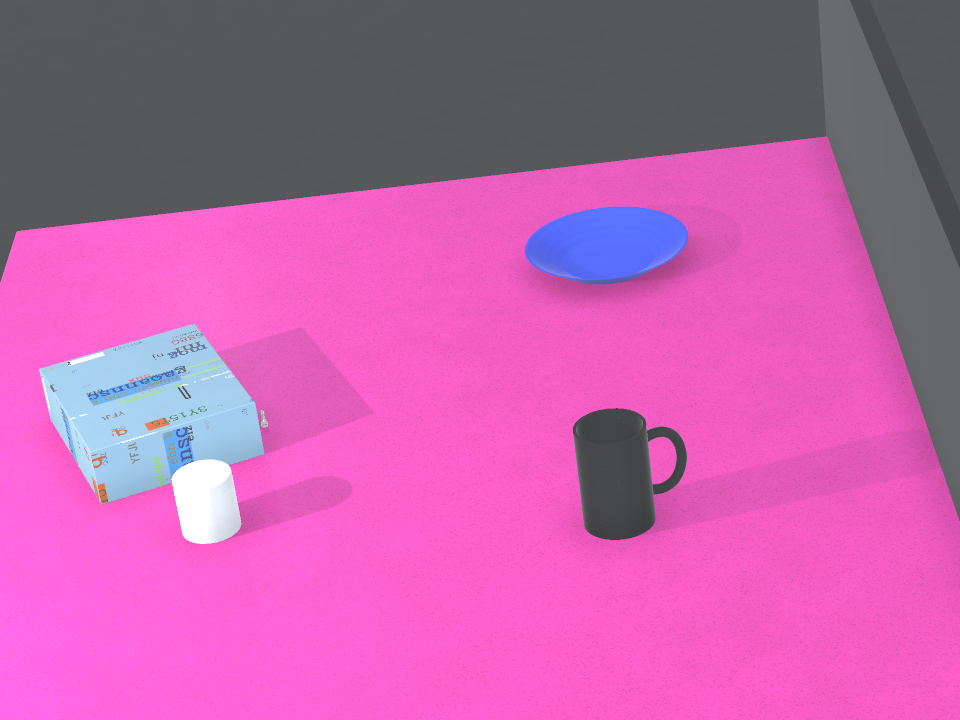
spatial distance the spot at column 513, row 571 to the box near column 150, row 411 ... 0.45m
the mug near column 620, row 472 → the spot at column 18, row 475 length ... 0.66m
the plate near column 606, row 244 camera range ... 2.96m
